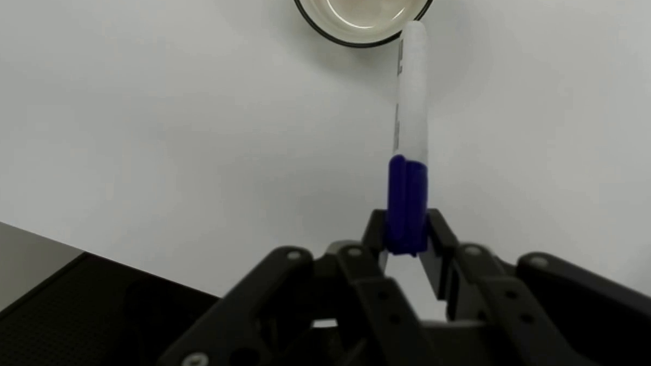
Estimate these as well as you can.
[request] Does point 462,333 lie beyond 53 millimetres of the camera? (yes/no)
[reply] Yes.
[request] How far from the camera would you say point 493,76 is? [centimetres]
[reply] Roughly 33.8 centimetres from the viewpoint.
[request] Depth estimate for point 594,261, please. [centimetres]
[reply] It's roughly 38.1 centimetres from the lens.
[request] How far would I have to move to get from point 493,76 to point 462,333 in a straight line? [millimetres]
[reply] Roughly 298 millimetres in a straight line.
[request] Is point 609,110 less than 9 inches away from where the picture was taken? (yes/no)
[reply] No.
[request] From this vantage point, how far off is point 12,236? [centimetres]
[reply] Estimated at 105.4 centimetres.
